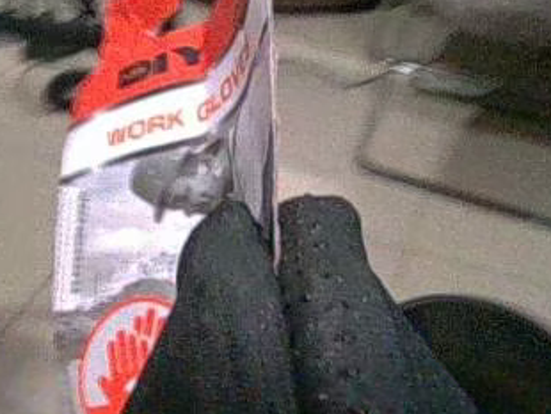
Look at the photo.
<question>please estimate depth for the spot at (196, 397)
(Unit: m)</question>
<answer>0.06 m</answer>
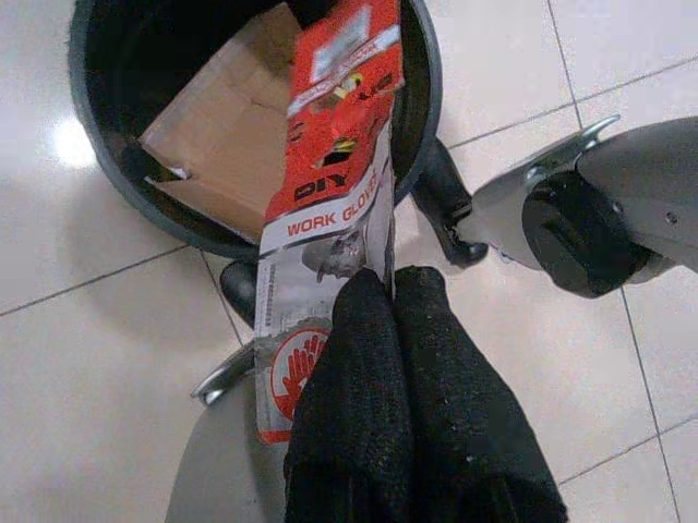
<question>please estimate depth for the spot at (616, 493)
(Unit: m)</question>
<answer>0.76 m</answer>
